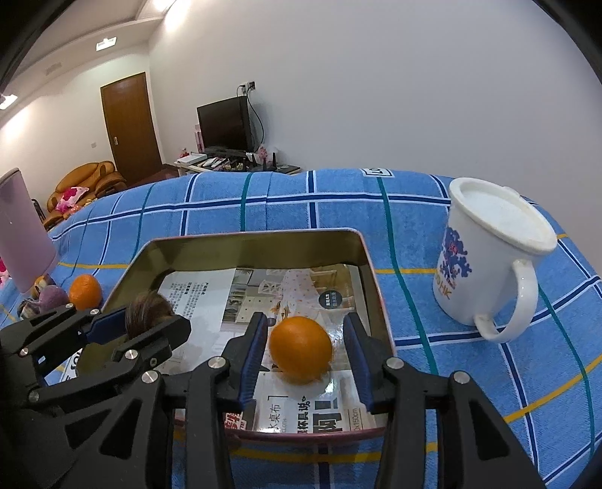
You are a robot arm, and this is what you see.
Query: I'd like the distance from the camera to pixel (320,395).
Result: About 12.5cm
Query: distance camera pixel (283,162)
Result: About 154.9cm
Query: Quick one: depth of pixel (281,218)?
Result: About 23.4cm
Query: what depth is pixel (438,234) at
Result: About 21.6cm
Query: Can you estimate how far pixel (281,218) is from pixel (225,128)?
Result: About 177.7cm
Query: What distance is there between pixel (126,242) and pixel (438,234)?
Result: About 38.9cm
